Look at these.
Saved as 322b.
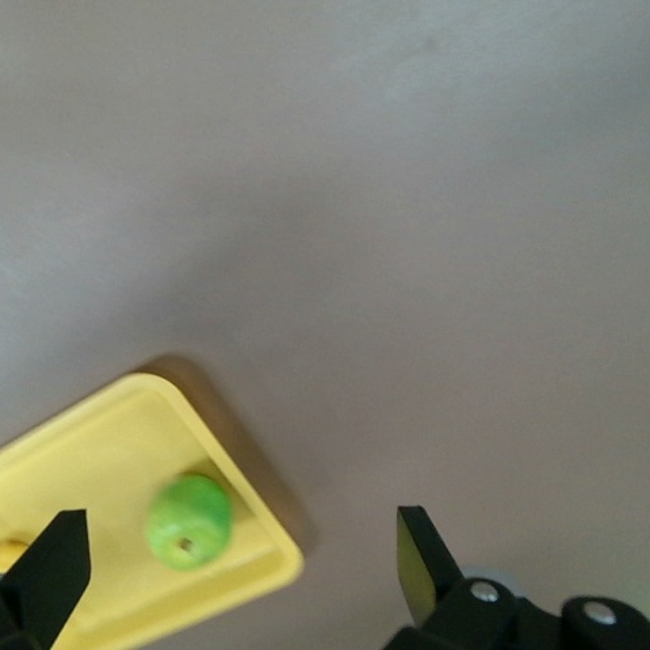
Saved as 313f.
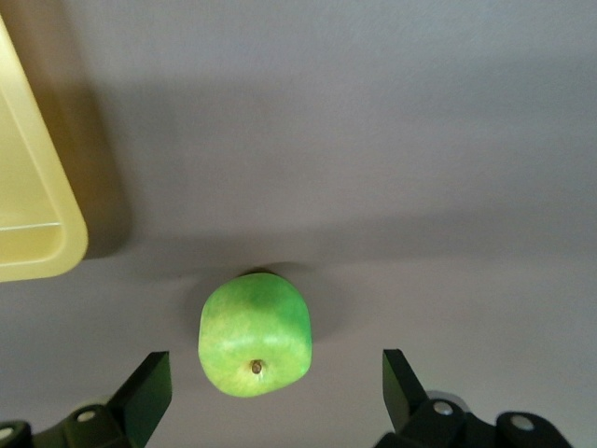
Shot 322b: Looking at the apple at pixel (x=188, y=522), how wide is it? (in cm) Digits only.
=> 8.1
